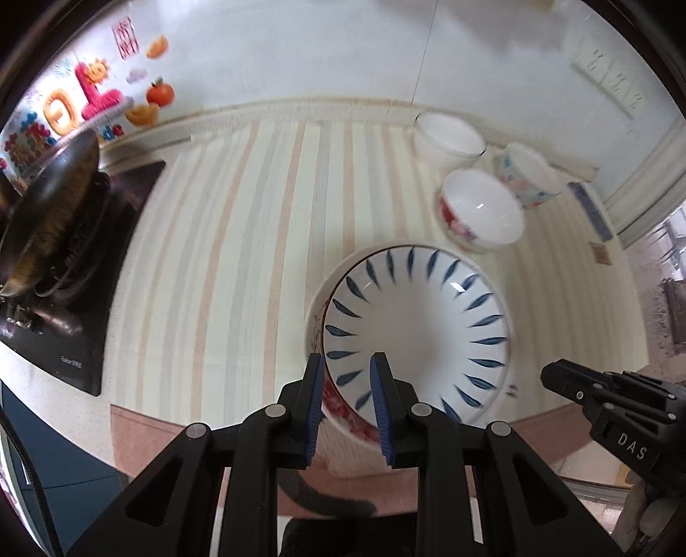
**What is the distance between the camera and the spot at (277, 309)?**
10.4 inches

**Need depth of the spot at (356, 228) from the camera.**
12.0 inches

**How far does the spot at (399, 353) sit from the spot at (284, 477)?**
6.6 inches

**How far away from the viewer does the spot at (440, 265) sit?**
9.9 inches

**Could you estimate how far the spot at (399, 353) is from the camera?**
9.5 inches

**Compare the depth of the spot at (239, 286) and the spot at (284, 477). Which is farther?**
The spot at (239, 286)

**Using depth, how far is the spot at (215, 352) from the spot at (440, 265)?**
9.7 inches

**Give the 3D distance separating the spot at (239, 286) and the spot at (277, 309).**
2.1 inches

